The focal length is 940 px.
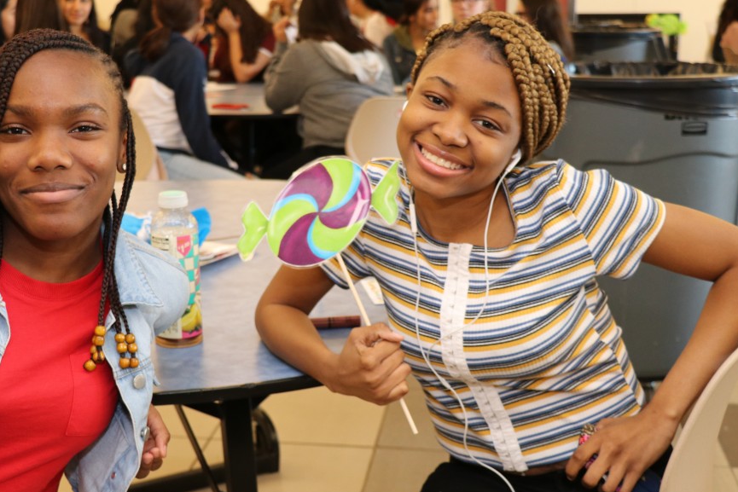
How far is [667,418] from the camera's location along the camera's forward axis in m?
1.35

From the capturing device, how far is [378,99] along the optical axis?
11.1 feet

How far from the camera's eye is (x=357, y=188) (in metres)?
1.24

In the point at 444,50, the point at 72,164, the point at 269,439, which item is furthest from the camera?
the point at 269,439

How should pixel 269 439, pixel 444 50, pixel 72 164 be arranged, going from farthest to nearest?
pixel 269 439 > pixel 444 50 > pixel 72 164

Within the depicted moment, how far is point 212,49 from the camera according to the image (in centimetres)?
624

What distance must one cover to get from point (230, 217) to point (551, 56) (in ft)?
3.36

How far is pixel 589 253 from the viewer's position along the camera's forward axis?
1.37 m

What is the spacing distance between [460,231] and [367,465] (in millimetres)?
1404

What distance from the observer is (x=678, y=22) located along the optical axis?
26.9ft

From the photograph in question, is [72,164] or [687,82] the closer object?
[72,164]

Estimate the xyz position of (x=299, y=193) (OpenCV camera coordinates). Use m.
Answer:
(-0.09, -0.07, 1.22)

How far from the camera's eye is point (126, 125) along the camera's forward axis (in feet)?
4.13

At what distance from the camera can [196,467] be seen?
2587 mm

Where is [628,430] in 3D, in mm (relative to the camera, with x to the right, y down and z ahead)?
(363, 258, 1340)

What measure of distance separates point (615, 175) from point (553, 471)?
1537 millimetres

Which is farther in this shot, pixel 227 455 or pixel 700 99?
pixel 700 99

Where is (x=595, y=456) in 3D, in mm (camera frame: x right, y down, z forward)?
(321, 299, 1353)

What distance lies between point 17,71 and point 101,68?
0.38 feet

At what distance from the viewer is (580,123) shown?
2.75 meters

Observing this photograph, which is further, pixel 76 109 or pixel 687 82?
pixel 687 82

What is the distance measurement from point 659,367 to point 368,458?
93cm

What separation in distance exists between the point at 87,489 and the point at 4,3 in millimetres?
3197
